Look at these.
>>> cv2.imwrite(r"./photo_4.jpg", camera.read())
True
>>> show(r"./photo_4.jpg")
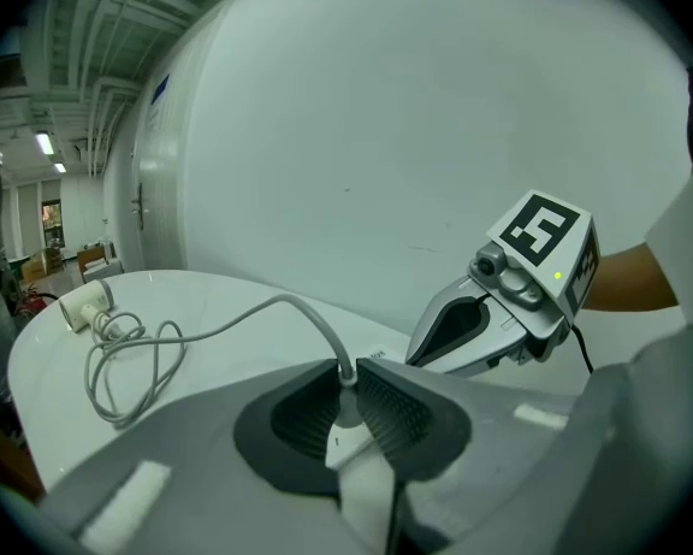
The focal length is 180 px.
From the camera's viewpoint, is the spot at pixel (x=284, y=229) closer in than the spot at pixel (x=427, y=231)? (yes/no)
no

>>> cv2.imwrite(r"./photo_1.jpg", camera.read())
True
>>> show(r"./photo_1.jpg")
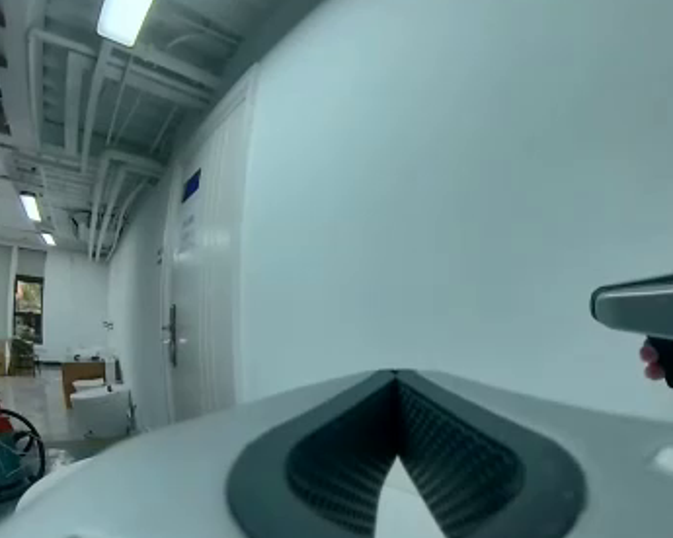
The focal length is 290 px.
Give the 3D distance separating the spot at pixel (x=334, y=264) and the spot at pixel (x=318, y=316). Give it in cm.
12.9 centimeters

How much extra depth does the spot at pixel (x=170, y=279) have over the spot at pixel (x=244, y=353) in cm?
69.7 centimeters

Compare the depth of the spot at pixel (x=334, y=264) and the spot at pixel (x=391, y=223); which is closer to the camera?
the spot at pixel (x=391, y=223)

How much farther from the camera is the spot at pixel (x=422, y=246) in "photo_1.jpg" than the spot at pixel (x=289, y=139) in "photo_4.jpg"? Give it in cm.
16.1 centimeters

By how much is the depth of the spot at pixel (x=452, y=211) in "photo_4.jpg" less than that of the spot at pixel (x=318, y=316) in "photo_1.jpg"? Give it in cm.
40.4 centimeters

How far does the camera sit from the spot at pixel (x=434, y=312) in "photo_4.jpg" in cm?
17.2 centimeters

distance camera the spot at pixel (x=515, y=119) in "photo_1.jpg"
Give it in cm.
36.6 centimeters

